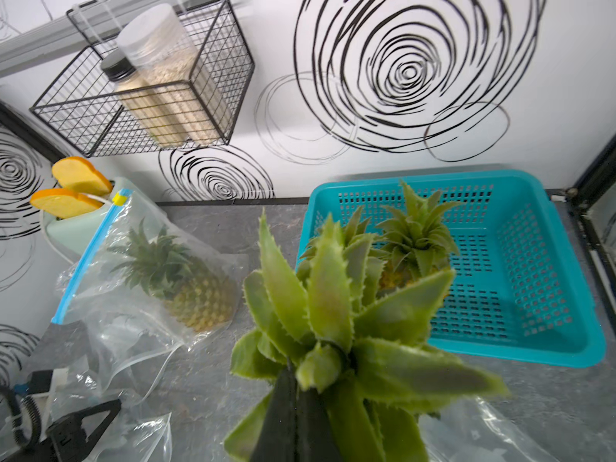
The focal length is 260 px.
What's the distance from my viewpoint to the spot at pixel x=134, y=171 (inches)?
about 27.9in
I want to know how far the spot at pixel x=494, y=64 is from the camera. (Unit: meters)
about 0.369m
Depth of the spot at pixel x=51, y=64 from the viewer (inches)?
about 18.5in
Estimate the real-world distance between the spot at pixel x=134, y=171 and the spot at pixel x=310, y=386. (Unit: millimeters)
about 827mm
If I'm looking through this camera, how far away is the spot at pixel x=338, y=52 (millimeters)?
about 387mm
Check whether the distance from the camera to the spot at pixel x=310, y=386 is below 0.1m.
yes
